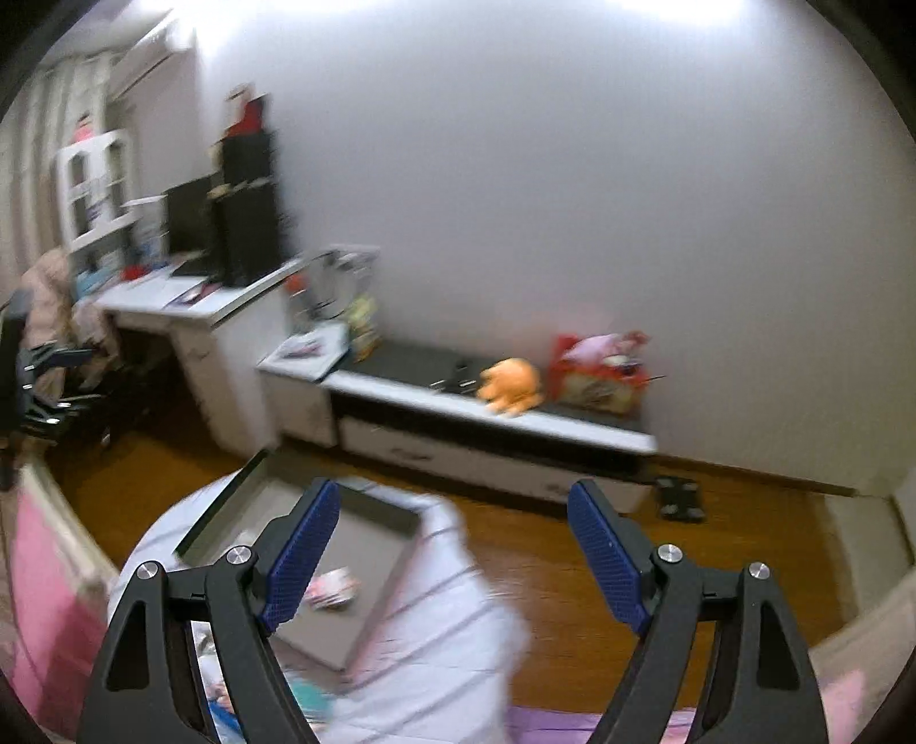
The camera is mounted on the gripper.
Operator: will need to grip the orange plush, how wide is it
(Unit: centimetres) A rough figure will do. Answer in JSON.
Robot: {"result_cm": 20}
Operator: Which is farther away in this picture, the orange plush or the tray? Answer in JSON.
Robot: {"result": "orange plush"}
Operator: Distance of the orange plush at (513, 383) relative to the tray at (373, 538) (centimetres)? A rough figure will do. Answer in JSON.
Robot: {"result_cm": 78}
